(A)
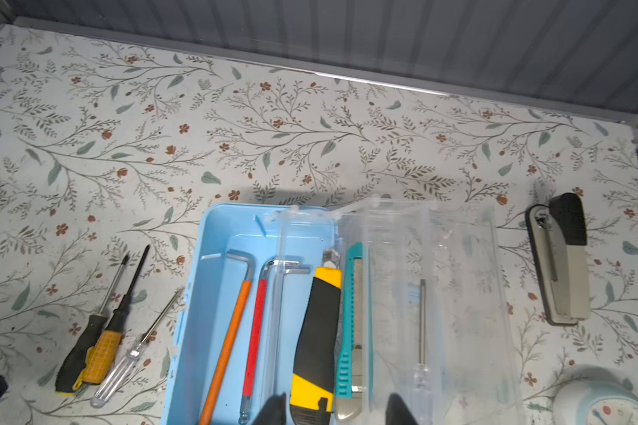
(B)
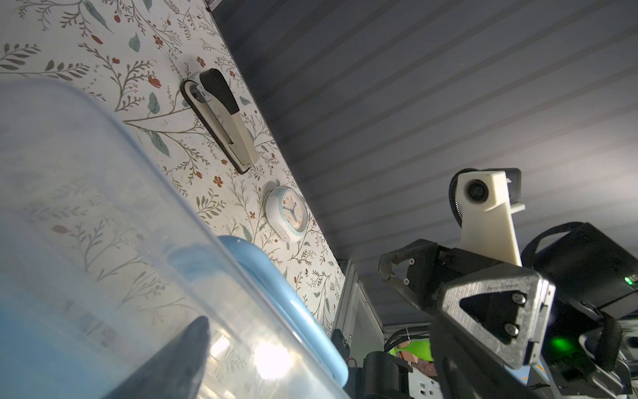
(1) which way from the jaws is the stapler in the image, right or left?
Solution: left
